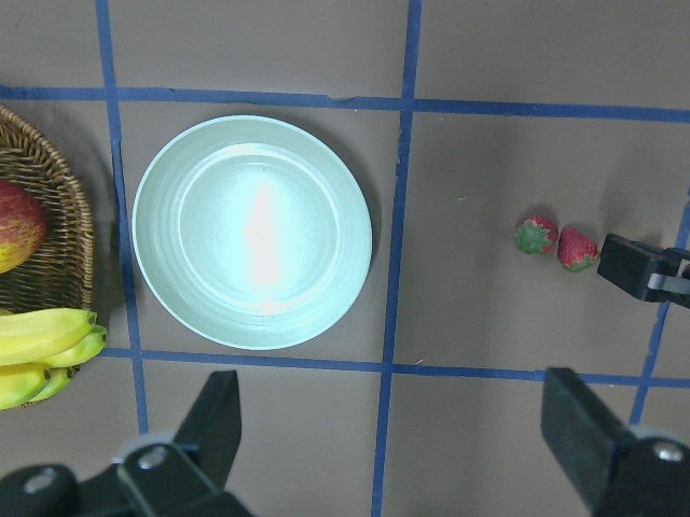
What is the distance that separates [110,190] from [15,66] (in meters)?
0.118

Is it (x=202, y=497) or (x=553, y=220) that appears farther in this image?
(x=553, y=220)

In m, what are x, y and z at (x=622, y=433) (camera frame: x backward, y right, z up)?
(-0.108, 0.058, -0.038)

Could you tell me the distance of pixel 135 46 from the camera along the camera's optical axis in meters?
0.393

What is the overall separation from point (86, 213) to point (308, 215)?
0.573 ft

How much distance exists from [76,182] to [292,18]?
20.8cm

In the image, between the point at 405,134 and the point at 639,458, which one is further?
the point at 405,134

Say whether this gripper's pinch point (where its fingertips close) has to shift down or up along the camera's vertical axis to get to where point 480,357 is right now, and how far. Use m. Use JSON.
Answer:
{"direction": "down", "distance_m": 0.054}

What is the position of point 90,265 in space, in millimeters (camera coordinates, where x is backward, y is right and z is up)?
(-411, -215, -7)

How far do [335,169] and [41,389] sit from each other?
295 mm

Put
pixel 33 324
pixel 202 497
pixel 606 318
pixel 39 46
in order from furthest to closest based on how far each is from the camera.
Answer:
1. pixel 606 318
2. pixel 39 46
3. pixel 33 324
4. pixel 202 497

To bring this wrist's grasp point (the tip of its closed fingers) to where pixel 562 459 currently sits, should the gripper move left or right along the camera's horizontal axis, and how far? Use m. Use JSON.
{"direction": "right", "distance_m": 0.043}

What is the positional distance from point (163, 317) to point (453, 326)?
0.265 m

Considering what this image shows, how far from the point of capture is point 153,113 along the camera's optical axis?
0.408 meters

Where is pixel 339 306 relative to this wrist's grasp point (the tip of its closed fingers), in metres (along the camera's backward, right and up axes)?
(-0.269, -0.024, -0.003)

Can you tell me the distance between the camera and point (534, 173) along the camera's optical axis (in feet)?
1.348

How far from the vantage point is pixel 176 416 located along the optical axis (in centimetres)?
49.7

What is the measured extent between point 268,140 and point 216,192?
0.210 ft

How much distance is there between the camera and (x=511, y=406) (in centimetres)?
47.9

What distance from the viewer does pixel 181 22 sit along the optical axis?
15.19 inches

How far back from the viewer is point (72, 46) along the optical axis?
15.52 inches

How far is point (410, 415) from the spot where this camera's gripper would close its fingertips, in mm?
349

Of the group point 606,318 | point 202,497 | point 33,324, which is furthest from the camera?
point 606,318

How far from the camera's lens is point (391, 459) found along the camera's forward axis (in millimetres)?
503

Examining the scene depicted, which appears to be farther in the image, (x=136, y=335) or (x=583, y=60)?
(x=136, y=335)

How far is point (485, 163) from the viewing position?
1.344ft

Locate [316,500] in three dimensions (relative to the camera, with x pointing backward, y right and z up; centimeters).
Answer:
(-52.3, -3.9, -25.3)
